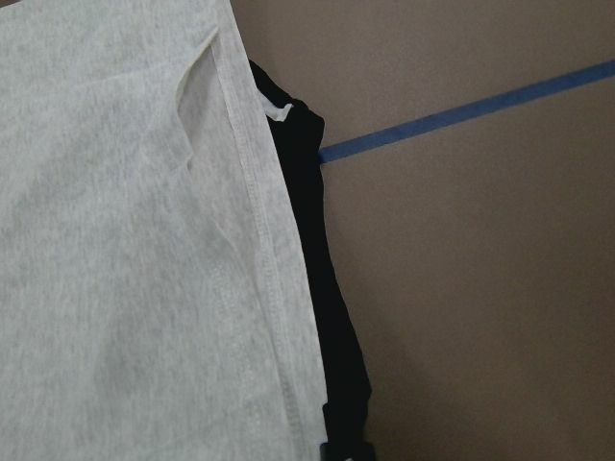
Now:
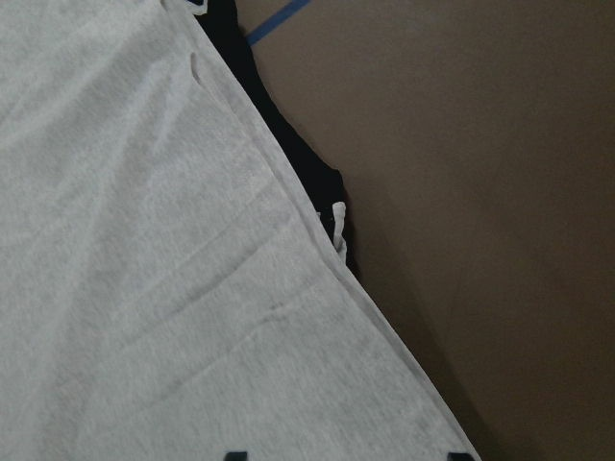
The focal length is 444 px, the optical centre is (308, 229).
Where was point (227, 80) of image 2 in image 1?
[281, 210]
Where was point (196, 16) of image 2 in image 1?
[269, 120]
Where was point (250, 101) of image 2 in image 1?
[301, 248]
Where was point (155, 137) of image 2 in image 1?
[167, 244]
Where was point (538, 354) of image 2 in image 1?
out of view
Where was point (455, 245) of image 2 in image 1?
out of view
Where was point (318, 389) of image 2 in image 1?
out of view
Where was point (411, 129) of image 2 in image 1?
[495, 369]
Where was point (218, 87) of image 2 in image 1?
[267, 214]
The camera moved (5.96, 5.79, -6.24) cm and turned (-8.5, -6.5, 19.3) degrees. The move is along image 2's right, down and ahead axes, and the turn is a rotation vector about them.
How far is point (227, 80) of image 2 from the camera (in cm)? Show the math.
In image 1: (281, 210)
Lens distortion: small
With the camera's turn undone = (281, 210) rotated by (8.5, 6.5, -19.3) degrees = (315, 146)
Parallax in x = 315 - 227 = 88 px
Pixels from centre = 315 - 308 = 7 px
Depth = (focal length * move right - pixels from centre * move ahead) / parallax = (444 * 5.96 - 7 * (-6.24)) / 88 = (2646.24 - (-43.68)) / 88 = 2689.92 / 88 = 30.6 cm
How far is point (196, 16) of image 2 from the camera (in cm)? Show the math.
In image 1: (269, 120)
Lens distortion: small
With the camera's turn undone = (269, 120) rotated by (8.5, 6.5, -19.3) degrees = (272, 61)
Parallax in x = 272 - 196 = 76 px
Pixels from centre = 272 - 308 = -36 px
Depth = (focal length * move right - pixels from centre * move ahead) / parallax = (444 * 5.96 - (-36) * (-6.24)) / 76 = (2646.24 - 224.64) / 76 = 2421.6 / 76 = 31.9 cm
